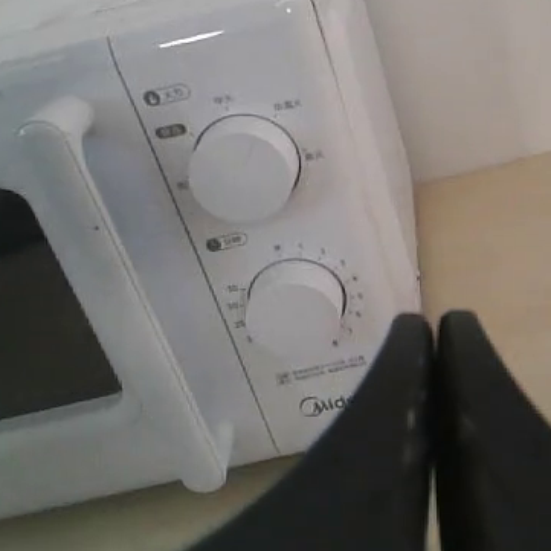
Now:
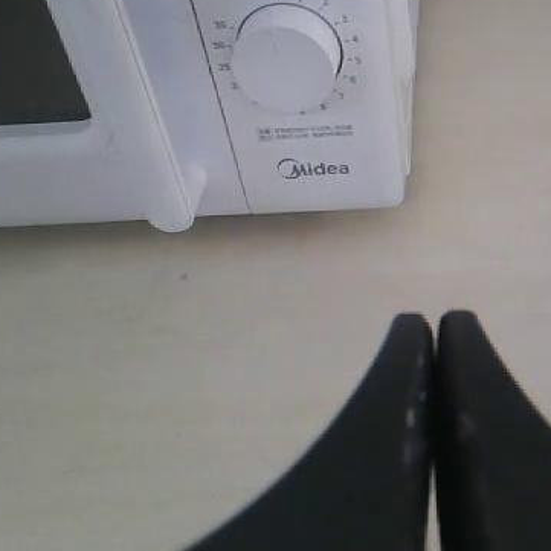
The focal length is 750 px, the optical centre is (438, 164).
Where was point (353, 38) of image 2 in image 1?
[353, 278]
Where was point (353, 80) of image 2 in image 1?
[358, 314]
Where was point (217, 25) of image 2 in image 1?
[230, 289]
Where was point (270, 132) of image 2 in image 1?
[289, 375]
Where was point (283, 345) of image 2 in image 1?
out of view
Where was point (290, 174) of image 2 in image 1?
[313, 412]
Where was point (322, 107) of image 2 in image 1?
[334, 344]
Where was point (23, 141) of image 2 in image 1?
[62, 425]
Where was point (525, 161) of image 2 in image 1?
[535, 352]
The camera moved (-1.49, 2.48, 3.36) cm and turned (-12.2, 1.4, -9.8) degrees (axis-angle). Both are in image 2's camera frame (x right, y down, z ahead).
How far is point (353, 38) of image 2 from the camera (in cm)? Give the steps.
Same point in image 1: (353, 278)
Lens distortion: small
Corrected for the turn = (353, 278) rotated by (12.2, -1.4, 9.8) degrees = (331, 101)
Shift in y = 101 − 38 = 63 px
Pixels from centre = 101 − 164 = -63 px
Depth = (focal length × move down − pixels from centre × move ahead) / shift = (750 × 2.48 − (-63) × 3.36) / 63 = (1860 − (-211.68)) / 63 = 2071.68 / 63 = 32.9 cm
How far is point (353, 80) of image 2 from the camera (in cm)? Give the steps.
Same point in image 1: (358, 314)
Lens distortion: small
Corrected for the turn = (358, 314) rotated by (12.2, -1.4, 9.8) degrees = (330, 136)
Shift in y = 136 − 80 = 56 px
Pixels from centre = 136 − 164 = -28 px
Depth = (focal length × move down − pixels from centre × move ahead) / shift = (750 × 2.48 − (-28) × 3.36) / 56 = (1860 − (-94.08)) / 56 = 1954.08 / 56 = 34.9 cm
